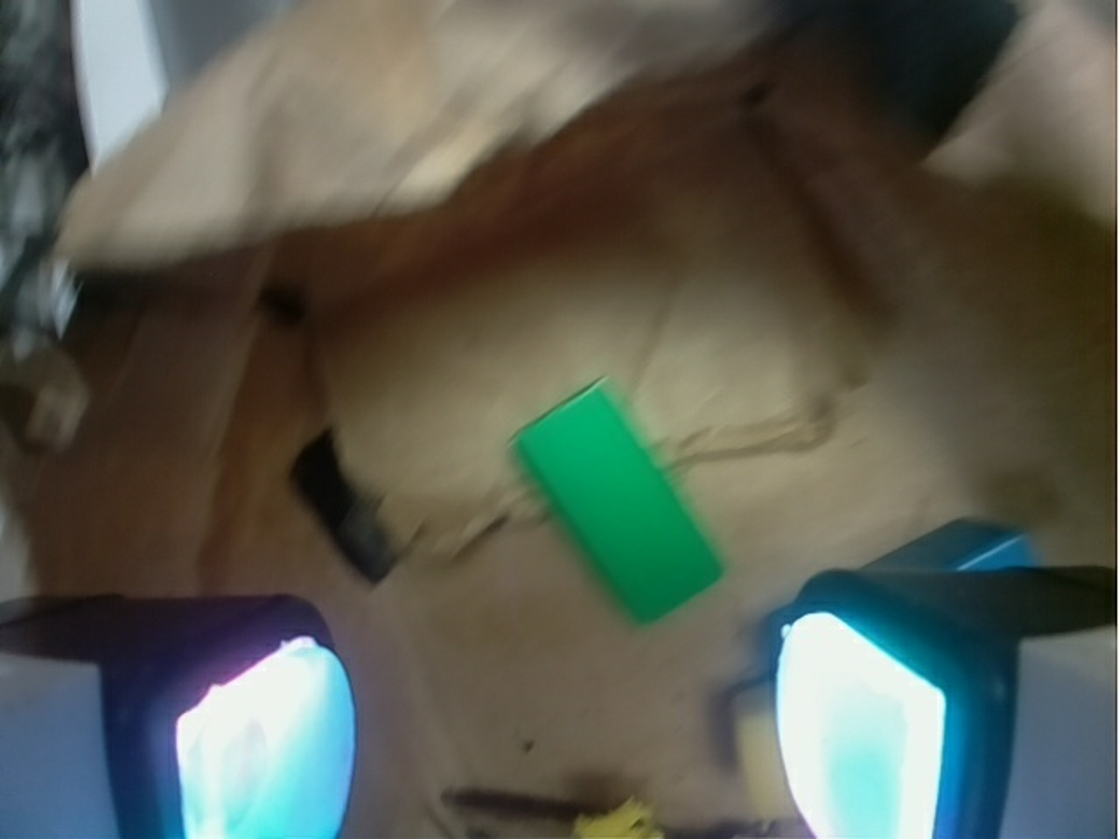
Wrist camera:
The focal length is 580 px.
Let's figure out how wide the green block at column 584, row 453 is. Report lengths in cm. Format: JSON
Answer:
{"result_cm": 2.9}
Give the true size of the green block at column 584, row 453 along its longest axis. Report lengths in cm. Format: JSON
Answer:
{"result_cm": 6.0}
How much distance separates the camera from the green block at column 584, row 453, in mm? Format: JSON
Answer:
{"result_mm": 151}
